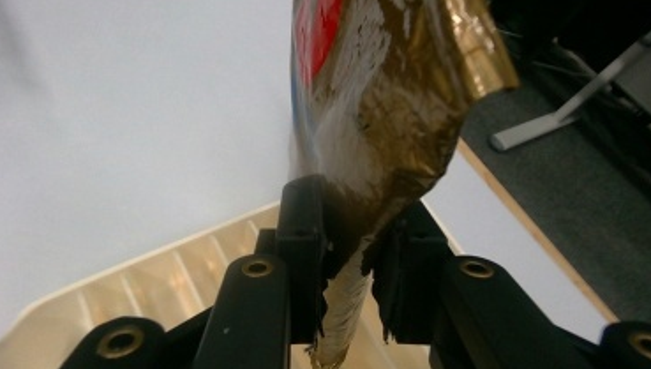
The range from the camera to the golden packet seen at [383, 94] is 6.3 cm.
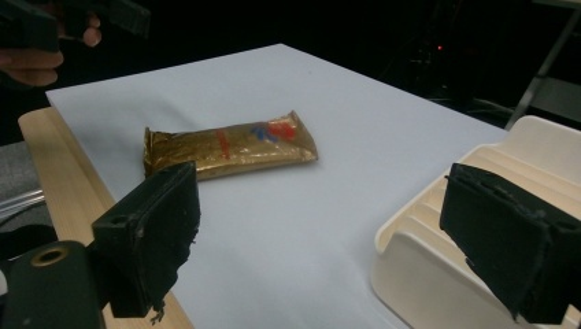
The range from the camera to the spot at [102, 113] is 44.0 cm.
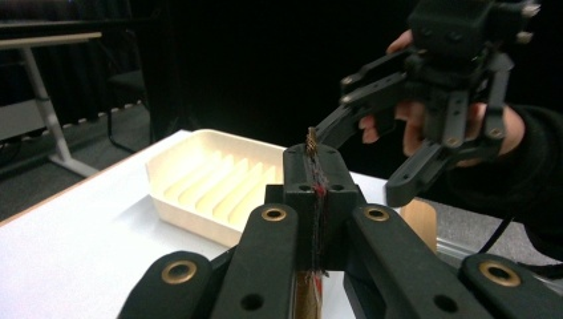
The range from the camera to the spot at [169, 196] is 38.4 cm.
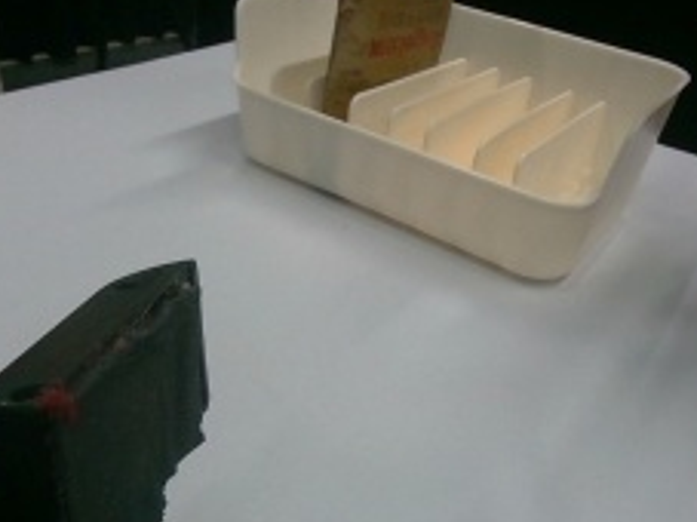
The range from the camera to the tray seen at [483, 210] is 32.1 cm.
